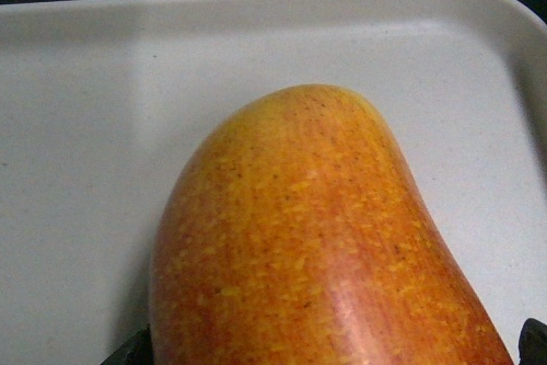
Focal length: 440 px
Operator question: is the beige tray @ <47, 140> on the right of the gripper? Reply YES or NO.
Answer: NO.
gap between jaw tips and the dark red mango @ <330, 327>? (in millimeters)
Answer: 40 millimeters.
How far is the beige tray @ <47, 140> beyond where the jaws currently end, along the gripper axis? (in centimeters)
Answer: 5 centimeters.
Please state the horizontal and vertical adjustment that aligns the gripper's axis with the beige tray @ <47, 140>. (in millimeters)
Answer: 79 millimeters left; 34 millimeters up.
